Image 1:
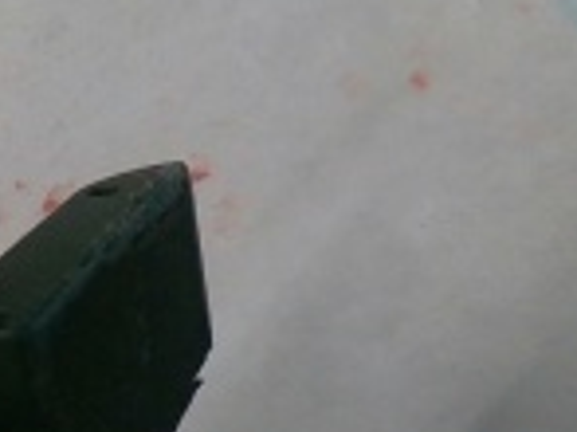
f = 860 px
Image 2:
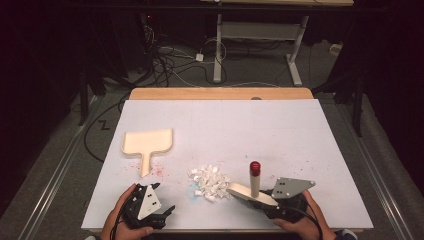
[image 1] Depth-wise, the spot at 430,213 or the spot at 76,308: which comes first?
spot at 76,308
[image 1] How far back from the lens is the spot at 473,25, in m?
0.158
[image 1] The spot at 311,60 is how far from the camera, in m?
0.172
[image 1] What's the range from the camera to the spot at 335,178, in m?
0.155
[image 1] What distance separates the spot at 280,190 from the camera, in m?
0.159
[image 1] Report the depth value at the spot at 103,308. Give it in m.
0.086
